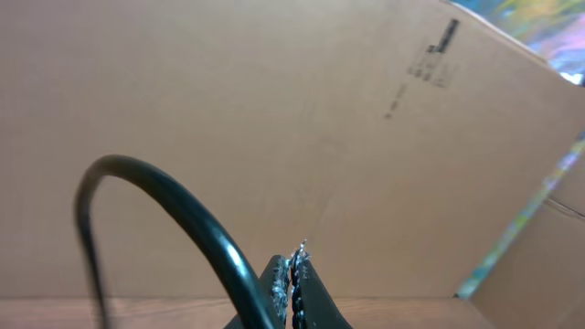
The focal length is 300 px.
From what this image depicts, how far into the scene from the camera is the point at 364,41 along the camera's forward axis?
54.9cm

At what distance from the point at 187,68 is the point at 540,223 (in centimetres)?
109.7

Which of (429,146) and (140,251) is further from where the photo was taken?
(429,146)

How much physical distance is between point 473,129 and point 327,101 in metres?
0.406

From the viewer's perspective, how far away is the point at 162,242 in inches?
23.18

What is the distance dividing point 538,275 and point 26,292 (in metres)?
1.296

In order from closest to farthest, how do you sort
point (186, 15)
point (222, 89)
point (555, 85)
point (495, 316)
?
point (186, 15), point (222, 89), point (555, 85), point (495, 316)

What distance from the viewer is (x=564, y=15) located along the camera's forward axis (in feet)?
3.035

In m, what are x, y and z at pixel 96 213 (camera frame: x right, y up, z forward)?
(-0.350, -0.086, 0.523)

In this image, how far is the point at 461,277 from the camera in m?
1.006

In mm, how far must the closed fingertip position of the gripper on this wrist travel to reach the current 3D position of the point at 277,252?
626

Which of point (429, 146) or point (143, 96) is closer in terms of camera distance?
point (143, 96)

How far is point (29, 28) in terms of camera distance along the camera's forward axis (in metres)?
0.396

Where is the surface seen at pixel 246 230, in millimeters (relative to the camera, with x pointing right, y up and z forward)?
(-102, -141, 642)

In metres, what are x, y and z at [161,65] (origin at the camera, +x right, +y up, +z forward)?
(-0.207, 0.156, 0.462)

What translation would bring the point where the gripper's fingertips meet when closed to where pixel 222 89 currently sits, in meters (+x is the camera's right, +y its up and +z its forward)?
(-0.120, 0.163, 0.411)

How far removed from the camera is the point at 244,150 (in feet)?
1.852

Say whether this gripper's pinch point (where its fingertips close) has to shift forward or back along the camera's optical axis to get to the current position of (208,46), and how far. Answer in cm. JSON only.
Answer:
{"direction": "forward", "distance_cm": 37.7}

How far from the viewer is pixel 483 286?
1035mm

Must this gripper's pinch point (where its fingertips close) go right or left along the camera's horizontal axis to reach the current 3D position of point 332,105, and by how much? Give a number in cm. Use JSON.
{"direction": "right", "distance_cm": 7.7}

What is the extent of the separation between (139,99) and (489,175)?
2.875ft

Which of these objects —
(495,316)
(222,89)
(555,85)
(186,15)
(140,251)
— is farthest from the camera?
(495,316)

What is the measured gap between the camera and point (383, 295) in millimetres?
903

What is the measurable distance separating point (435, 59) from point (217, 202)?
1.757 feet

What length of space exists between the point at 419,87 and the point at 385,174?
0.677 ft

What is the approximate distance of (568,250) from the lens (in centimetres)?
85.2
